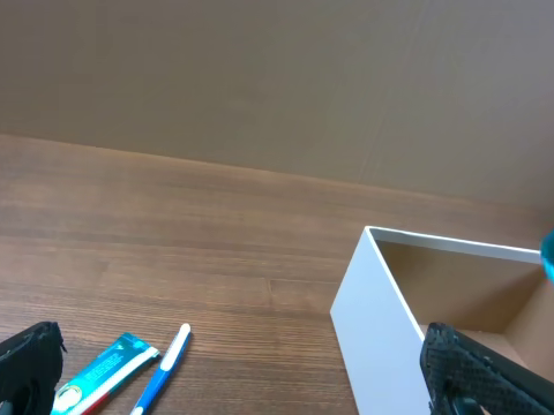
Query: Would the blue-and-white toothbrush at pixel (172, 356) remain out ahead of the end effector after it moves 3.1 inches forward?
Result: yes
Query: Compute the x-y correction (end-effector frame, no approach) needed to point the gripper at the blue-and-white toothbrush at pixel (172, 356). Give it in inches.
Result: 2.1 inches left and 5.8 inches down
